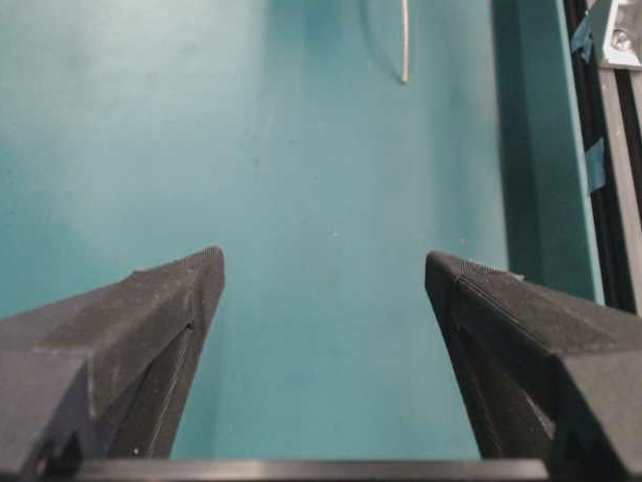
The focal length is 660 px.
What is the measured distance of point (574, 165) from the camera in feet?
0.906

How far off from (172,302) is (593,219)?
0.174m

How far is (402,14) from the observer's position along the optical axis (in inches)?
11.98

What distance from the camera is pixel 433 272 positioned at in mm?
156

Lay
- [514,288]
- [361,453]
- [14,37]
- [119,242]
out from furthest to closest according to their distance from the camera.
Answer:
[14,37] → [119,242] → [361,453] → [514,288]

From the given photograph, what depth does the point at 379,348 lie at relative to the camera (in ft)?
0.777

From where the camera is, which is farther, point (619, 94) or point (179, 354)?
point (619, 94)

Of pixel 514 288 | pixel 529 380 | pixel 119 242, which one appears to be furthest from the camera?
pixel 119 242

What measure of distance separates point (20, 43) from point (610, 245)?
25.1 cm

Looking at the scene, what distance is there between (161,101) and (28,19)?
0.246ft

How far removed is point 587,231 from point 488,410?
156mm

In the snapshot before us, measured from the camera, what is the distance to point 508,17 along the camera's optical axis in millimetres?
309

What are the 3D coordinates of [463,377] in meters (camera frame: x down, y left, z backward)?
(0.028, -0.030, -0.138)

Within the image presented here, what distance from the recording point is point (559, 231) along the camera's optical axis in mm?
262

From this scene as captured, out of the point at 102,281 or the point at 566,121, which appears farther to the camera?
the point at 566,121

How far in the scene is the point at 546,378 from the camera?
9.4cm

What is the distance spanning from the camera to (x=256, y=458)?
0.716 ft

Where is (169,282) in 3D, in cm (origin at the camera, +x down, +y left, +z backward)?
(0.9, 3.2, -14.0)

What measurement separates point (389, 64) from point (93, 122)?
12.9 centimetres

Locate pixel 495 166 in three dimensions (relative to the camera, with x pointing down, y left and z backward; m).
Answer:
(-0.031, -0.072, -0.273)

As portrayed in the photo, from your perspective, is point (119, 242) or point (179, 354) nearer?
point (179, 354)

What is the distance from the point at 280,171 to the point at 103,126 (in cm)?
7.4

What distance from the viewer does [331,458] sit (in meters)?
0.224
